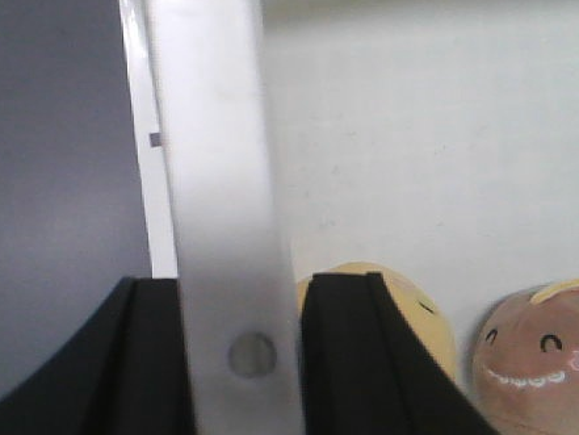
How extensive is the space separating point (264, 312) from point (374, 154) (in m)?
0.257

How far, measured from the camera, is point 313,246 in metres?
0.319

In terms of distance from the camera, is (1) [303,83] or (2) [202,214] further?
(1) [303,83]

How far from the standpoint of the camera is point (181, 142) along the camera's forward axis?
0.276 ft

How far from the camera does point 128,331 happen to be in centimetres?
9.5

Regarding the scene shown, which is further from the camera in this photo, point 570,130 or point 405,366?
point 570,130

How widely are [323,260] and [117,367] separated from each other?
234 mm

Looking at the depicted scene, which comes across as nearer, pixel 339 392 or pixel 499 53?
pixel 339 392

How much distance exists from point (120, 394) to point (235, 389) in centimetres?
1.5

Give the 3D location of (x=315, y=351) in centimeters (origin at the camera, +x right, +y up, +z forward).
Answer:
(0.3, -1.8, 9.1)

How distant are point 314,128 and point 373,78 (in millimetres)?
41

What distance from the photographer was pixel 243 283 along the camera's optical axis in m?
0.083

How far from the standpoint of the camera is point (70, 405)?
0.251 feet

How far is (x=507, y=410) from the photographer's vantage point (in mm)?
286

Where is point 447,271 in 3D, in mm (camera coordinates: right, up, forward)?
(79, -27, 339)

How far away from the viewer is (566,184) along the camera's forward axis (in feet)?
1.171

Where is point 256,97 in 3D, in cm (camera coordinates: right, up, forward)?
(-0.4, 1.6, 8.5)

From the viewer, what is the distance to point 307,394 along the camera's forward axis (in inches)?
3.51

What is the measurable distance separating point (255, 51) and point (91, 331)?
0.046 metres

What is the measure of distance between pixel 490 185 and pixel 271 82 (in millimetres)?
129

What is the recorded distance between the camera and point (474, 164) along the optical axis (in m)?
0.347
